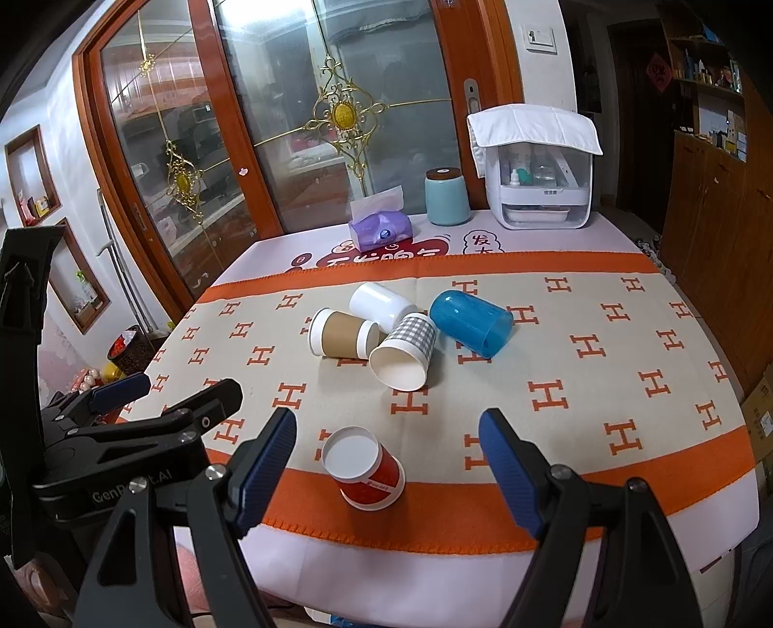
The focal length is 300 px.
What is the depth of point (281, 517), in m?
0.271
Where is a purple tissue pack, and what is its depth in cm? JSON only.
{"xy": [377, 230], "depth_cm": 66.0}
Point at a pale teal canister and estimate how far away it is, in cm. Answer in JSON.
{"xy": [447, 199], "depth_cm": 66.0}
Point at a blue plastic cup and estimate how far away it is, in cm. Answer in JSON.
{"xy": [473, 321], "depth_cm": 36.6}
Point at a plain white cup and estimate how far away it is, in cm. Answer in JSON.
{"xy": [371, 302], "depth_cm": 44.1}
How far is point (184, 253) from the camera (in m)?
1.186
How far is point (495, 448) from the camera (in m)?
0.105
